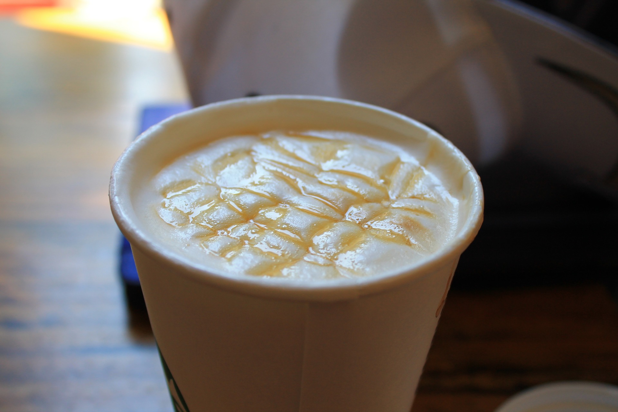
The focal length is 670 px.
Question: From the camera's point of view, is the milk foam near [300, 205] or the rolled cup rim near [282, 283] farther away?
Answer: The milk foam is the farther one.

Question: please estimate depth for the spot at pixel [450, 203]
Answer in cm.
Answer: Maybe 19 cm.

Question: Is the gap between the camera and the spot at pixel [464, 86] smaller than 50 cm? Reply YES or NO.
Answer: YES.

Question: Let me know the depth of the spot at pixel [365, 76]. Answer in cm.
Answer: I'd say 27 cm.

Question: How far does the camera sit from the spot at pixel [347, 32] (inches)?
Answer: Roughly 11 in from the viewpoint.

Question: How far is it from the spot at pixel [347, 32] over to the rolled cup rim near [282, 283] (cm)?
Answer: That's roughly 15 cm.

